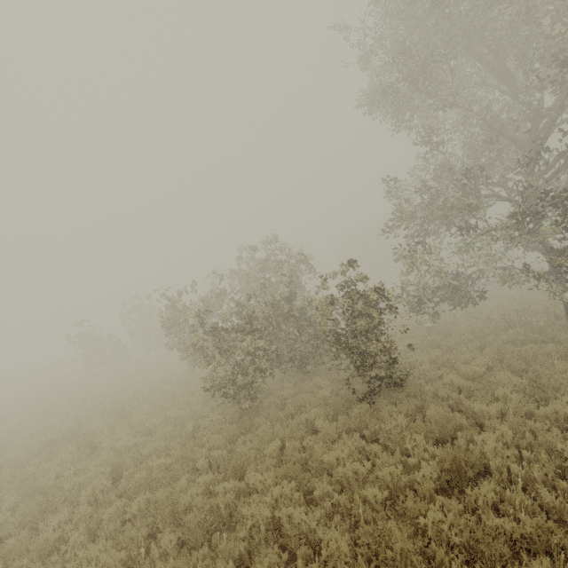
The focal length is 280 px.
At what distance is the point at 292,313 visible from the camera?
12148mm

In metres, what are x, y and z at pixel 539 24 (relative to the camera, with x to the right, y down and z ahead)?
(8.35, -8.49, 9.29)

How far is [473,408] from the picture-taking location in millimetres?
6879

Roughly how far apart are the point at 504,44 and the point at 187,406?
19092mm

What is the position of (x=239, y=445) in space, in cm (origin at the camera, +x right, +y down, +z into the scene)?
(-123, 443, 777)

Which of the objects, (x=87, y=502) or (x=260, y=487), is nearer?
(x=260, y=487)

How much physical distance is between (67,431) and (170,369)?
924 cm

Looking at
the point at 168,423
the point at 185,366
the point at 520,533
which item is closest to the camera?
the point at 520,533

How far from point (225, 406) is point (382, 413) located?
6219 millimetres

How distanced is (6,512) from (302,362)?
9.62 metres

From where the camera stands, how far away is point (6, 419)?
17703 millimetres

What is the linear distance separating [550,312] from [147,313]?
33.8 metres

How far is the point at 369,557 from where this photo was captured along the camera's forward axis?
4262 mm

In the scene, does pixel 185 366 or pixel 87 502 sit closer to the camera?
pixel 87 502

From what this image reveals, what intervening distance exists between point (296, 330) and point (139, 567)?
7801mm

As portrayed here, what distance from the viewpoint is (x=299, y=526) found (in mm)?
4680

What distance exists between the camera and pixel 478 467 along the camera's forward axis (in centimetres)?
543

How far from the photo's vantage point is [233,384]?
34.7ft

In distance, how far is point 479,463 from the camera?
5453 millimetres

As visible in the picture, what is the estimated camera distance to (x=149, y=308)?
30.8 m

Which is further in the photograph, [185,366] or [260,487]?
[185,366]

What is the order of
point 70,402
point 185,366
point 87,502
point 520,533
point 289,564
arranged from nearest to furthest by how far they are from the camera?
point 520,533 → point 289,564 → point 87,502 → point 70,402 → point 185,366

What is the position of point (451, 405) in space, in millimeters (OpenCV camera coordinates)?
(4597, 3329, 7805)
